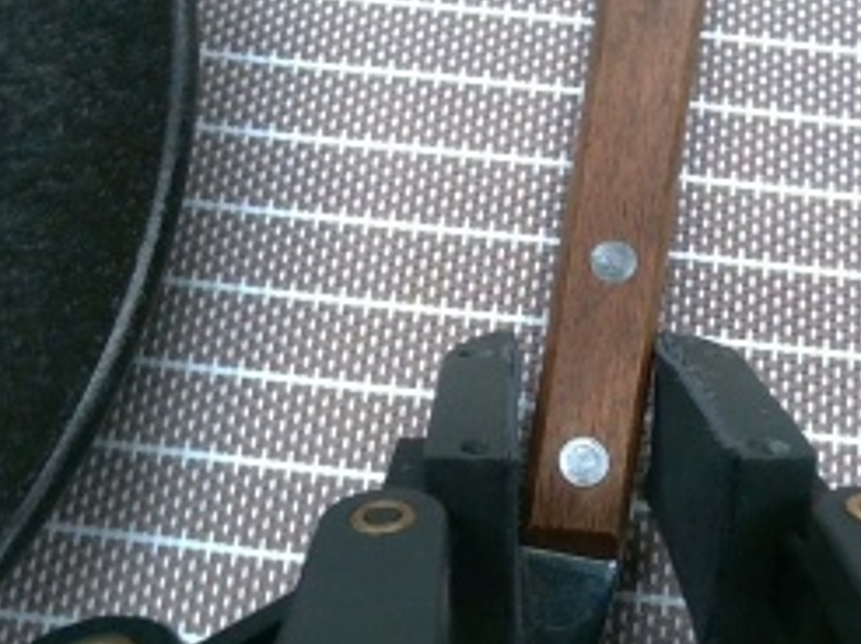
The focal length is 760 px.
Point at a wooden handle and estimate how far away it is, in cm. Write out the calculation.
Pixel: (642, 64)
Edges: (561, 264), (661, 279)
Size in pixels = sqrt((661 - 561)**2 + (279 - 264)**2) = 101 px
Actual size ~ 1.2 cm
Distance = focal length * actual size / size in pixels = 760 * 1.2 / 101 = 9.0 cm
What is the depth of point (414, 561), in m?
0.065
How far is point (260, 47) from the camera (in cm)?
12.3
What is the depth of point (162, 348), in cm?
11.4
